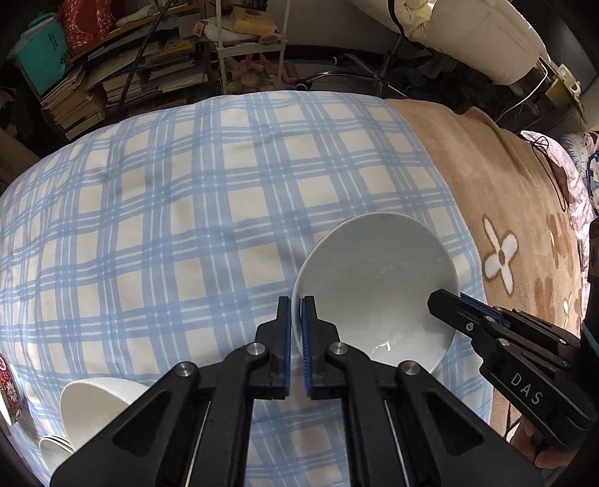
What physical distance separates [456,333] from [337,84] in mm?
1017

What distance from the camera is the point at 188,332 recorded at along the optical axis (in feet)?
0.463

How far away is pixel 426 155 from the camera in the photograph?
8.74 inches

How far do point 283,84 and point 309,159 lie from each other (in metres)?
0.837

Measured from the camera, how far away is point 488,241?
0.643 feet

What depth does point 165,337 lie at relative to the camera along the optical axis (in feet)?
0.448

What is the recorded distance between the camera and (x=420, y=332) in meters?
0.135

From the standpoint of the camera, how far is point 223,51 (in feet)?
1.431

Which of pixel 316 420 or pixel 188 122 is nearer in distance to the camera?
pixel 316 420

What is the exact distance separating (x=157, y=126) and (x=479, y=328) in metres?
0.317

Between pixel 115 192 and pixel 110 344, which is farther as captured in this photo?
pixel 115 192

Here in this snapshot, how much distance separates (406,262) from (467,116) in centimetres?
47.5

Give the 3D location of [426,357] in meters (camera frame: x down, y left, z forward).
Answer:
(0.076, -0.088, 0.124)

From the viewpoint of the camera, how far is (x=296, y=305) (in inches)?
4.60

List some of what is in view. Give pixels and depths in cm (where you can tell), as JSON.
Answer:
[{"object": "pale padded chair", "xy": [467, 33]}, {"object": "large grey-white bowl", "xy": [374, 284], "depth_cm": 14.5}, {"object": "blue-and-cream checked cloth", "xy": [168, 195], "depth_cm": 16.9}, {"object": "white wire rack", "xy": [254, 49]}, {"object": "red patterned tin", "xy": [7, 390]}]

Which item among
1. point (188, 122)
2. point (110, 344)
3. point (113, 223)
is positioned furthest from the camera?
point (188, 122)

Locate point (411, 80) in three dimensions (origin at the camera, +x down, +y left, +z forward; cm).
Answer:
(-83.0, -58.4, 84.4)

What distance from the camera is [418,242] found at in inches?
5.35
